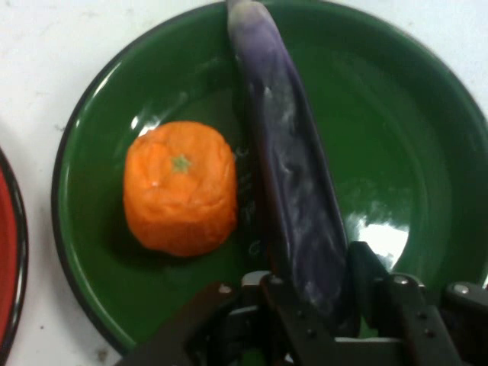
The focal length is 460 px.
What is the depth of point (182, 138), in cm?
20.9
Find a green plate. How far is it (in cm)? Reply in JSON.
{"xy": [412, 137], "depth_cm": 25.9}
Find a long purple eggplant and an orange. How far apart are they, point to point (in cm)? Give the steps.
Long purple eggplant: pixel (293, 184), depth ≈ 18.1 cm
Orange: pixel (181, 188), depth ≈ 19.8 cm
Gap across the image ≈ 4.7 cm
Depth gap = 19.8 − 18.1 = 1.7 cm
Straight-line distance = √(gap across the image² + depth gap²) = √(4.7² + 1.7²) = 5.0 cm
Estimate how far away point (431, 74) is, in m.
0.255
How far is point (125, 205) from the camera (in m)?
0.202
